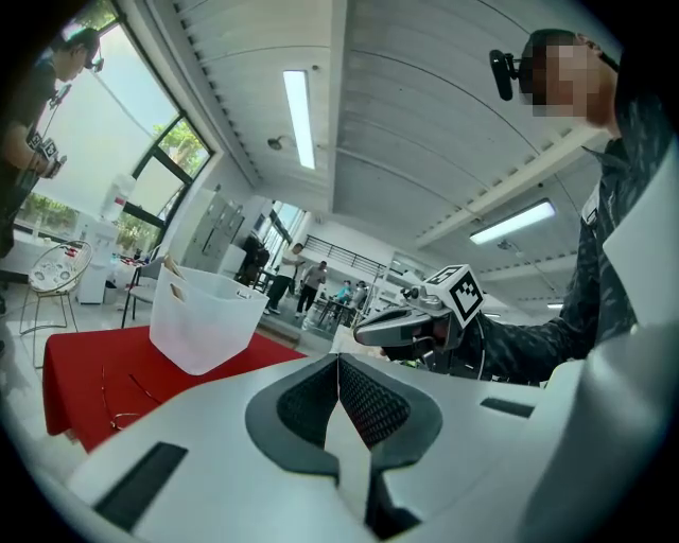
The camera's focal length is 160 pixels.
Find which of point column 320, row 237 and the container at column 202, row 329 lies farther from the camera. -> point column 320, row 237
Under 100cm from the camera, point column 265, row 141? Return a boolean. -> false
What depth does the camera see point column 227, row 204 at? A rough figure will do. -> The depth is 234cm.
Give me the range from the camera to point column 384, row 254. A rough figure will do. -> Depth: 472cm.
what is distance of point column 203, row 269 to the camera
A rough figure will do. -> The camera is 230cm from point column 203, row 269.
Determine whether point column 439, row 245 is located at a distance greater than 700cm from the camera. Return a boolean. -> false
